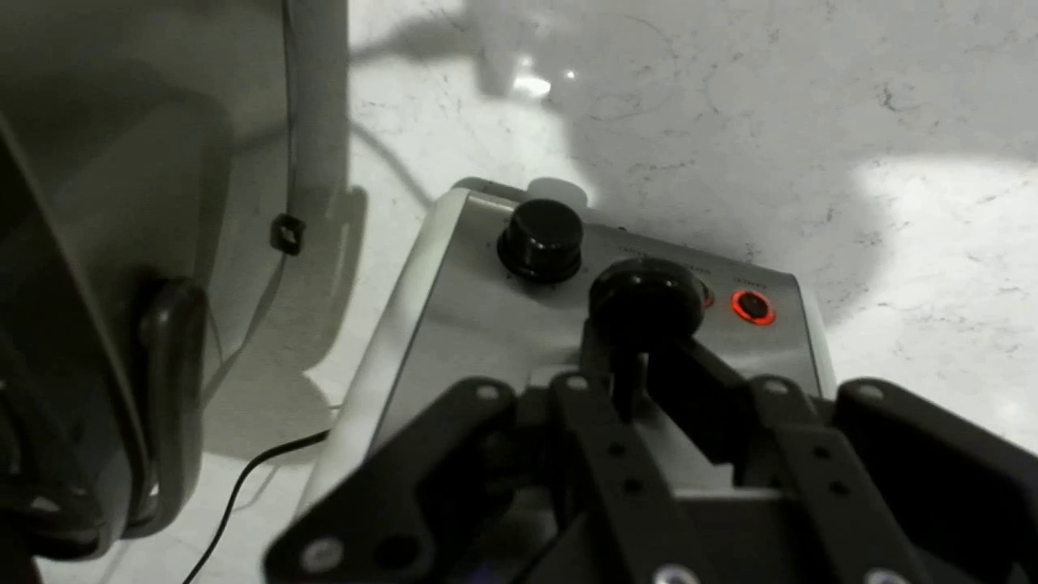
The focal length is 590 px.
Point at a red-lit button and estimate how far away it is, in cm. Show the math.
Location: (753, 307)
Edges: (730, 298), (775, 315)
Span in pixels = sqrt((775 - 730)**2 + (315 - 298)**2) = 48 px
True span ~ 1.7 cm
Depth = focal length * true span / span in pixels = 590 * 1.7 / 48 = 20.9 cm
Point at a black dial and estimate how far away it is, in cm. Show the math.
Location: (541, 240)
Edges: (525, 279), (563, 203)
Span in pixels = sqrt((563 - 525)**2 + (279 - 203)**2) = 85 px
True span ~ 2.9 cm
Depth = focal length * true span / span in pixels = 590 * 2.9 / 85 = 20.1 cm
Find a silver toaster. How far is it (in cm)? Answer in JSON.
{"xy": [478, 324], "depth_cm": 18.5}
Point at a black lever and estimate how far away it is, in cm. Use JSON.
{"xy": [646, 304], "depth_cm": 16.6}
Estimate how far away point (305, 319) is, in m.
0.344
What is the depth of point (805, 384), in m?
0.193
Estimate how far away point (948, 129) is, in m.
0.205
